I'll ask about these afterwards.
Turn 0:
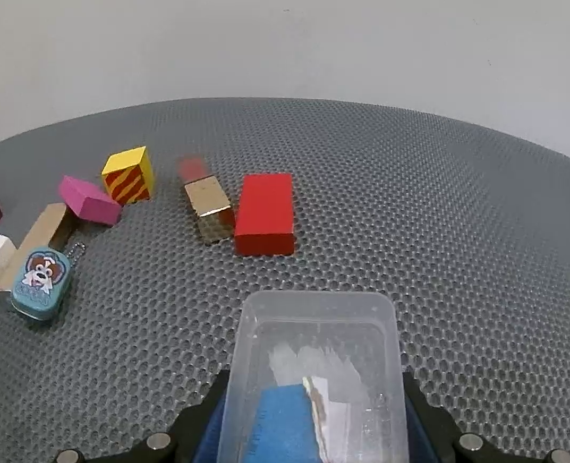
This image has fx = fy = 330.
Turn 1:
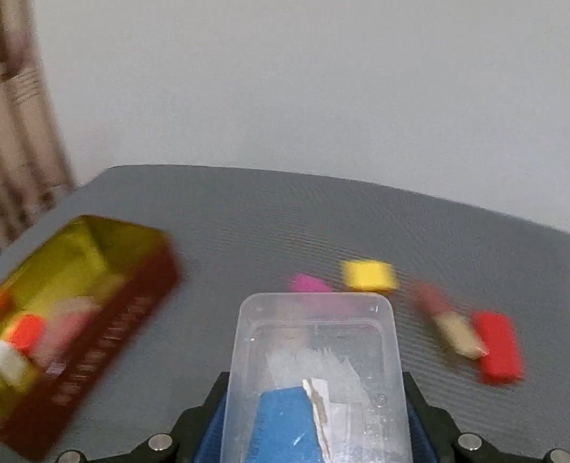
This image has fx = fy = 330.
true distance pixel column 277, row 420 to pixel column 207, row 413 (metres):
0.021
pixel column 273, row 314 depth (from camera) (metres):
0.117
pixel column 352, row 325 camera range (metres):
0.111
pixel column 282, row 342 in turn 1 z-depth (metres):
0.107
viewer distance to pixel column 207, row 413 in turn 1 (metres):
0.083
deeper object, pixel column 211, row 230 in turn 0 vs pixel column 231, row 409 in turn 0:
pixel column 211, row 230 in turn 0
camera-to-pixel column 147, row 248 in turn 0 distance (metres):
0.225
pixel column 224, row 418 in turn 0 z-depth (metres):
0.083
